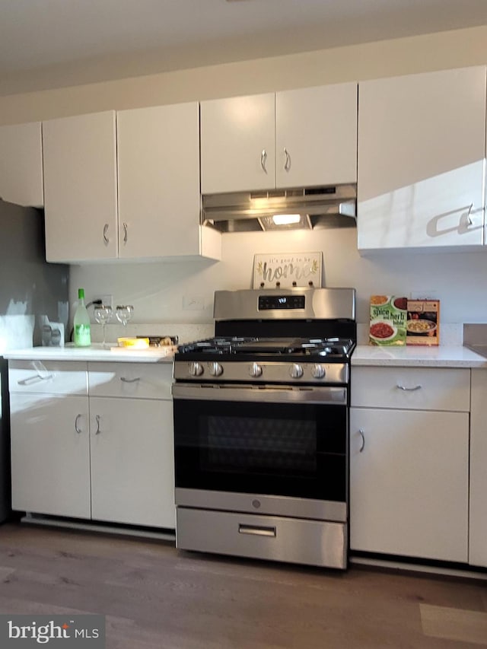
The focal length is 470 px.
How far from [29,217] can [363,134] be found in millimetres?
1748

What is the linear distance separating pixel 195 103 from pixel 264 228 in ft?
2.29

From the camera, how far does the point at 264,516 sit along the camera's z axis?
6.32 ft

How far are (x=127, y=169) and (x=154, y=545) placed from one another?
5.94 feet

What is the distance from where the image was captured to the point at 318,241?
2490 mm

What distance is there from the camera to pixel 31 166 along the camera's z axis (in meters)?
2.53

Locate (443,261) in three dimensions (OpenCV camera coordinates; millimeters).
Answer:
(985, -311, 2332)

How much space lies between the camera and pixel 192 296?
268 cm

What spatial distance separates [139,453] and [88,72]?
2.16m

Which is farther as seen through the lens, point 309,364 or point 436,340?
point 436,340

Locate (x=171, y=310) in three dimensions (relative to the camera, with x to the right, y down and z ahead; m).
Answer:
(-0.41, -0.08, 2.73)

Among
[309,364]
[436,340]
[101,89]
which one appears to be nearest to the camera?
[309,364]

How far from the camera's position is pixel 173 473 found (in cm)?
209

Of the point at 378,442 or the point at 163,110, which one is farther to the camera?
the point at 163,110

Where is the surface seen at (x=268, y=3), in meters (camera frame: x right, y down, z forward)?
(0.11, -1.40, 2.07)

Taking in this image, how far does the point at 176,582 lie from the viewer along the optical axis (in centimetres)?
184

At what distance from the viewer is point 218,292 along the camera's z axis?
8.40 ft

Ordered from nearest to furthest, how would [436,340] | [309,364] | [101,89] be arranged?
[309,364]
[436,340]
[101,89]

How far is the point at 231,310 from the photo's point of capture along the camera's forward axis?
252cm

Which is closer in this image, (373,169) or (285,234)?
(373,169)

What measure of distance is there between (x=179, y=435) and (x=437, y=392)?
1.06 m

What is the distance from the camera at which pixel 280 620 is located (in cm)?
162

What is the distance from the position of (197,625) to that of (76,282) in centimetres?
202
